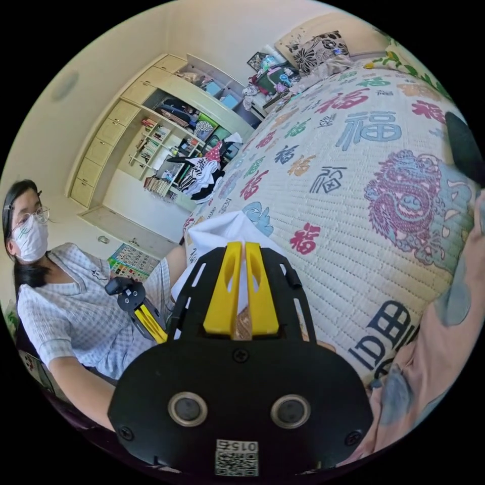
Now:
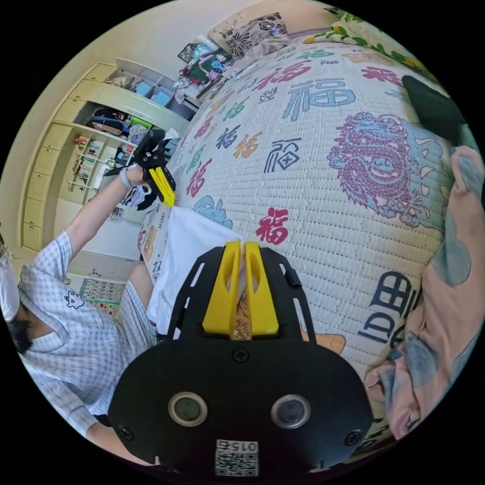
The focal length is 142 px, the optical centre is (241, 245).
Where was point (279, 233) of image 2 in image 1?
[308, 245]
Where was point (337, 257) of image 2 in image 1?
[349, 275]
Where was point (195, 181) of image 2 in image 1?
[249, 187]
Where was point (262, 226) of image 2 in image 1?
[296, 236]
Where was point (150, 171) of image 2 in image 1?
moved
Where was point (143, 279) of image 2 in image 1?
[179, 260]
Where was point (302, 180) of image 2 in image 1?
[339, 205]
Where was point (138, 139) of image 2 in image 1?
[203, 135]
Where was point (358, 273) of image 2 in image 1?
[364, 294]
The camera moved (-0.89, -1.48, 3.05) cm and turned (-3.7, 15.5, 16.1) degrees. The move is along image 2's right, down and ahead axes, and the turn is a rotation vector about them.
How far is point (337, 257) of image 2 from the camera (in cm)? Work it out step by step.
Same point in image 1: (349, 275)
Lens distortion: too large to triangulate
Depth by eye ≈ 10.6 cm
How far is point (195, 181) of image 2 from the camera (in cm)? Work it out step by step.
Same point in image 1: (249, 187)
Lens distortion: too large to triangulate
Depth by eye ≈ 32.6 cm
